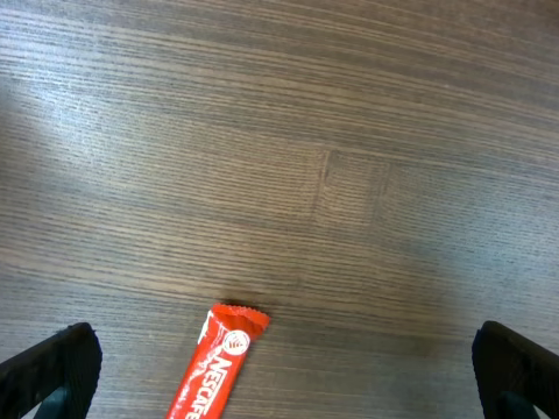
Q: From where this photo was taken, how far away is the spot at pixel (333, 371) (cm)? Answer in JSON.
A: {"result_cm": 23.4}
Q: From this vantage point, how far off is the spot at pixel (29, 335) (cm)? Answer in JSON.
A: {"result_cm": 21.2}
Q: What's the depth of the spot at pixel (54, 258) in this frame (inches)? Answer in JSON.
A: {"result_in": 8.1}
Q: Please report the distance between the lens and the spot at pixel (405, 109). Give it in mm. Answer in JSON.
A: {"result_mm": 211}
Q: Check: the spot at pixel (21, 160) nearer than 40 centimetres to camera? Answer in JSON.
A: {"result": true}
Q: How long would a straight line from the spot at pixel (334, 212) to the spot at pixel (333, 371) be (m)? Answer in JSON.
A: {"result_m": 0.101}
